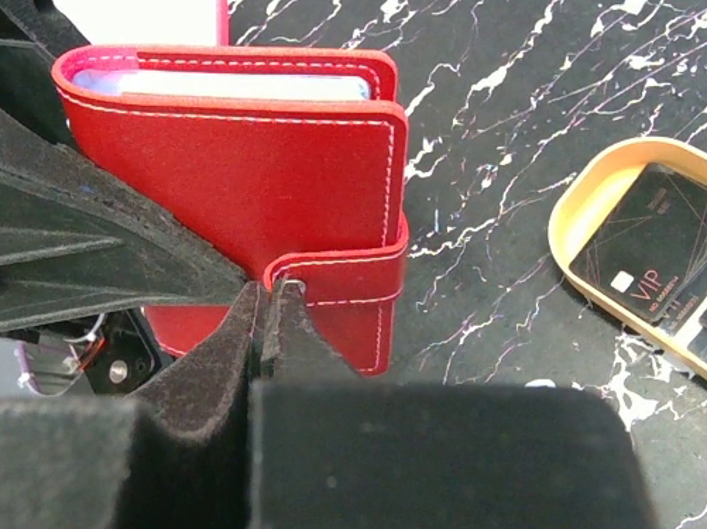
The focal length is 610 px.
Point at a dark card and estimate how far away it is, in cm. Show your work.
Pixel: (647, 248)
Edges: (612, 296), (696, 184)
Size in pixels = √((696 - 612)² + (296 - 184)²) = 140 px
True size ≈ 8.4 cm
Depth = focal length · true size / size in pixels = 610 · 8.4 / 140 = 36.6 cm
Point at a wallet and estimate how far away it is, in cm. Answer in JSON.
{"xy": [268, 167], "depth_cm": 13.0}
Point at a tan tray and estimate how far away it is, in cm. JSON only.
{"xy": [593, 195], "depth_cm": 39.1}
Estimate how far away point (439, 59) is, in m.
0.495
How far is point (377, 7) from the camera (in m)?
0.541
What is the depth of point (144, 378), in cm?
54.2
